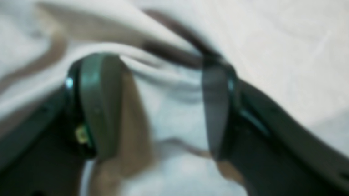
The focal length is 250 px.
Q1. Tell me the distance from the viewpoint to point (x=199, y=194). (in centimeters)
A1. Estimated at 11.1 centimeters.

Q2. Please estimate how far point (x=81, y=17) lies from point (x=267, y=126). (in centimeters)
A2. roughly 8.7 centimeters

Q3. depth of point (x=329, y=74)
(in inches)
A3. I'd say 5.1 inches.

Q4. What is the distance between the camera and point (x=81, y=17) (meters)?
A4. Approximately 0.107 meters.

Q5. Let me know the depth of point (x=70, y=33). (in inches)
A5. Approximately 4.3 inches.

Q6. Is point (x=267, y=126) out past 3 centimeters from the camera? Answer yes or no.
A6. Yes.

